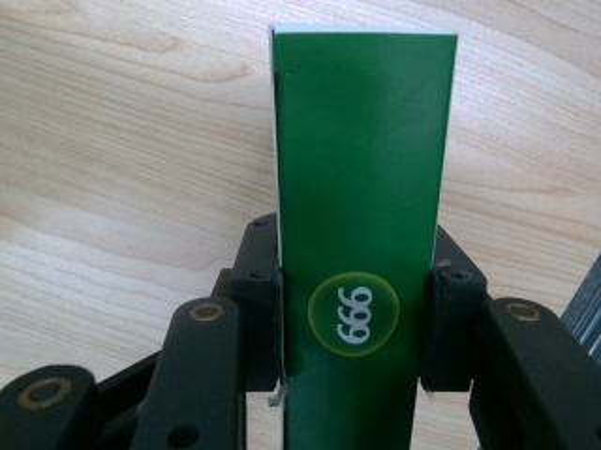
What's the spatial distance between the spot at column 453, row 315 and the spot at column 76, row 162, in cm?
19.5
What's the distance to the spot at column 4, row 265 from the camera position, in cm?
22.1
What's the depth to the spot at column 468, row 430, in cm?
25.9
distance from the spot at column 468, row 430 to the spot at column 203, row 344, in cm?
25.7
